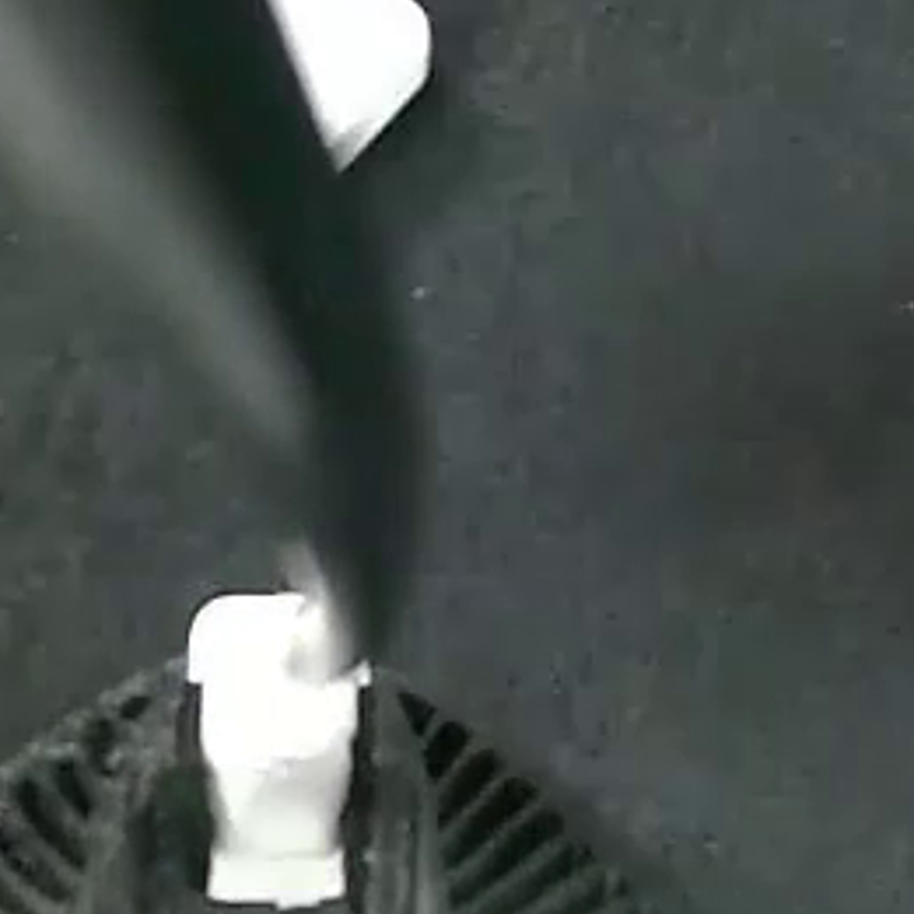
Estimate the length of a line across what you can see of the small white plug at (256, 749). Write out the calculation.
Actual span ≈ 1.2 cm
Edges: (201, 749), (351, 749)
Span in the image = 351 - 201 = 150 px
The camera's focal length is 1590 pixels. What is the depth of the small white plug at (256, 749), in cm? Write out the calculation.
Depth = focal length × actual span / span in the image = 1590 × 1.2 / 150 = 12.7 cm
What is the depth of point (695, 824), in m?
0.213
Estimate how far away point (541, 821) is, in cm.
11.0
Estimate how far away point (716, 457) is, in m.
0.208
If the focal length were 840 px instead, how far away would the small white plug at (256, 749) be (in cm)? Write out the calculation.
Depth = focal length × actual span / span in the image = 840 × 1.2 / 150 = 6.7 cm
